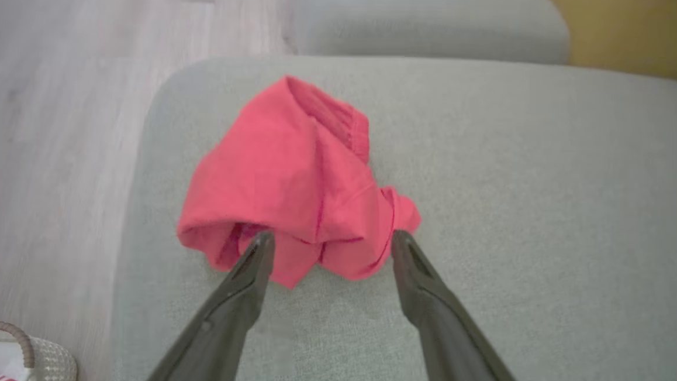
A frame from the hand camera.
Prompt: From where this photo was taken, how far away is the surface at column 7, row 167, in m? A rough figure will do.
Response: 0.63 m or so.

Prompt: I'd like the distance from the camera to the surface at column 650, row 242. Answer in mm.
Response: About 391 mm.

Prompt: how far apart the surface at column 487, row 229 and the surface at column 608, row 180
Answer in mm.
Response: About 215 mm, straight-line.

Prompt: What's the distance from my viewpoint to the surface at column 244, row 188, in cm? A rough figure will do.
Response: Somewhere near 20 cm.

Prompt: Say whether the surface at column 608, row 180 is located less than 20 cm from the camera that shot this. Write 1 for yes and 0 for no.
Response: 0

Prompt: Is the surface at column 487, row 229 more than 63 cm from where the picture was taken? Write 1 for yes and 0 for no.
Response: 0

